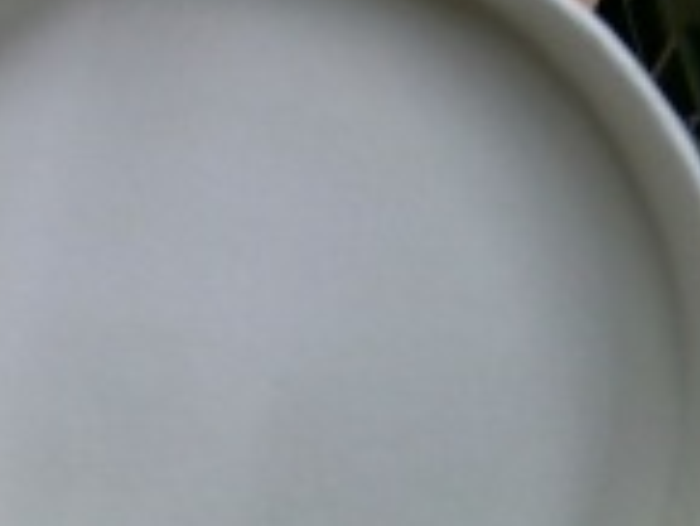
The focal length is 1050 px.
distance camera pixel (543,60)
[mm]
76 millimetres
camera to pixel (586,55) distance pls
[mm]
75 millimetres
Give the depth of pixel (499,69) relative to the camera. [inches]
3.0 inches
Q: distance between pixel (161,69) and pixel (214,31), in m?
0.005 metres
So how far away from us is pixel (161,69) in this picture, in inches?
2.9 inches
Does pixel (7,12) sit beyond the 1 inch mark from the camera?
Yes
